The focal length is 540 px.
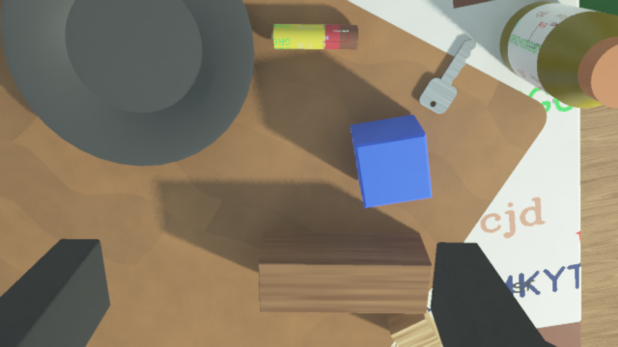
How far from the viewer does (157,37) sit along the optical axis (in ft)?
1.067

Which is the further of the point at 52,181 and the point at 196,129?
the point at 52,181

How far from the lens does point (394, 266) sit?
0.341 metres

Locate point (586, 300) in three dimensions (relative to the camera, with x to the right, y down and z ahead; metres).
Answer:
(0.762, 0.348, 1.471)

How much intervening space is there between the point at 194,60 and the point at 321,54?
0.256 feet

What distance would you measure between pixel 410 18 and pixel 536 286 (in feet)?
0.723

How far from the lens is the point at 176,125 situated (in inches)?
13.40

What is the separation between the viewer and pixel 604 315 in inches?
58.69

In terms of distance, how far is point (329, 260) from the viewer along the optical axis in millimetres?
345

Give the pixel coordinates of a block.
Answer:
(344,273)

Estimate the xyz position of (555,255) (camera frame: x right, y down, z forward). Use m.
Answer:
(0.178, 0.060, 0.388)

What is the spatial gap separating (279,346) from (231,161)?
158mm

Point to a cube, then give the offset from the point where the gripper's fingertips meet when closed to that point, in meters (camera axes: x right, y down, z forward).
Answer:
[391,160], offset (0.058, -0.031, 0.194)

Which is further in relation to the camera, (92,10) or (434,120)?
(434,120)

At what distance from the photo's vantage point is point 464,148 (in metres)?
0.356

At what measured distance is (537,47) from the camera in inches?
10.87

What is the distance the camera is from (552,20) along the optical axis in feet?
0.905

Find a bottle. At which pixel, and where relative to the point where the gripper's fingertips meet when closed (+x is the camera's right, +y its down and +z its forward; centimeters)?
(564, 52), offset (13.1, -8.1, 13.6)

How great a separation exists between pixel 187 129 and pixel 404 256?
6.37 inches

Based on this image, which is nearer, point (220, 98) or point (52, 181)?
point (220, 98)

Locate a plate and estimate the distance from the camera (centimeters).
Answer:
[131, 72], 33.4 centimeters

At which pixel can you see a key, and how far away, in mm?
[443, 85], 337 mm

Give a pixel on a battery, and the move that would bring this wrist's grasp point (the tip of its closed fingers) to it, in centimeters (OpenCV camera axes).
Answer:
[315,37], offset (1.3, -10.3, 19.4)
